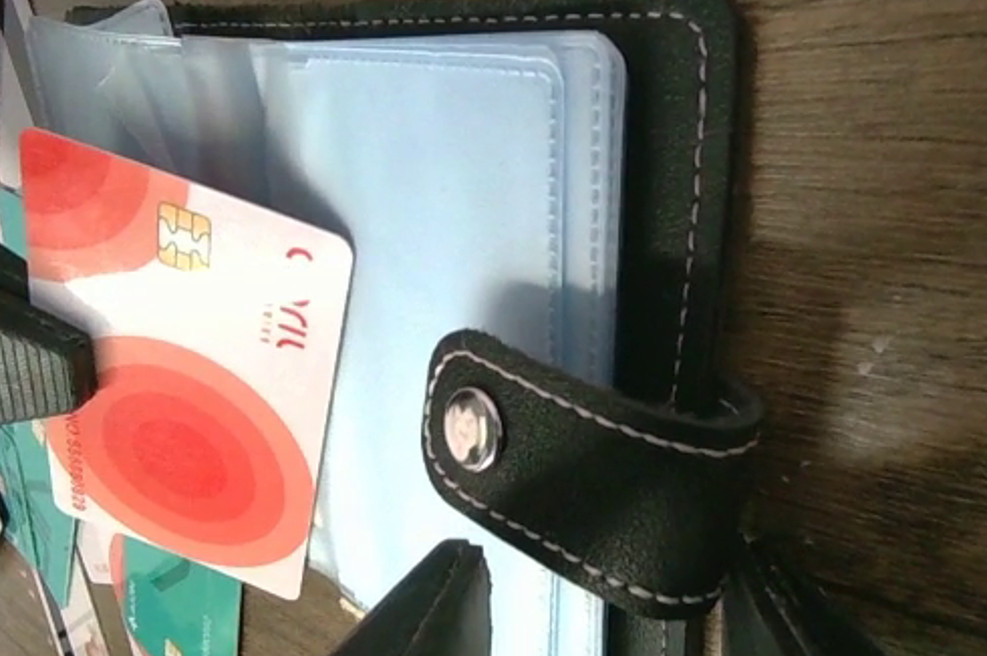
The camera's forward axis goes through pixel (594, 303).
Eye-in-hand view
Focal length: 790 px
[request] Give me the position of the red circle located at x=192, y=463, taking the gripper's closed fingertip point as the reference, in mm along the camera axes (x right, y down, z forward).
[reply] (-75, -5, 47)
